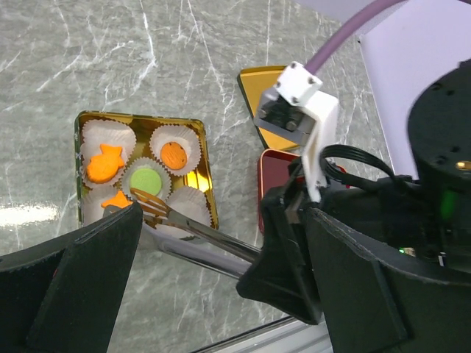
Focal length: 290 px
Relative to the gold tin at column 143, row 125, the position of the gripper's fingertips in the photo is lower.
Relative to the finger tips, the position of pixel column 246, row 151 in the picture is higher.
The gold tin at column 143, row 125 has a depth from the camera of 405 millimeters.
